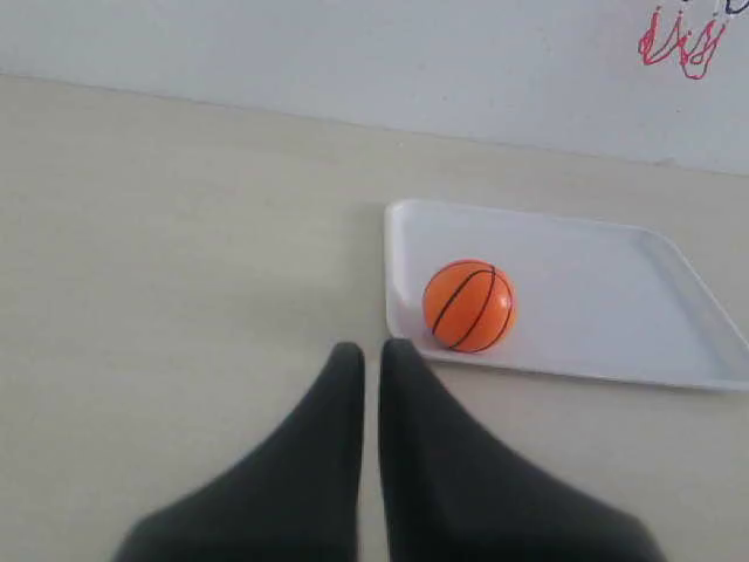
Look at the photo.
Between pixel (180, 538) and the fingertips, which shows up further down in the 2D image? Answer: Pixel (180, 538) is further down in the 2D image.
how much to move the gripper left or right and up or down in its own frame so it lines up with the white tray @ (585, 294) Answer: The alignment correction needed for the white tray @ (585, 294) in the tool frame is 16.4 centimetres to the right and 11.5 centimetres down.
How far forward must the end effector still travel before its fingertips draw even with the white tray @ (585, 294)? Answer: About 31.0 centimetres, forward only.
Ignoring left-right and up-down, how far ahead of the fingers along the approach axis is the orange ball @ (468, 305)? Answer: 21.0 centimetres from the fingertips.
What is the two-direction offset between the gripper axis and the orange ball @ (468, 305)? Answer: Go 5.6 centimetres to the right and 7.6 centimetres down.
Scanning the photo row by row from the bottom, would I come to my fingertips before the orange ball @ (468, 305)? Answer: Yes.
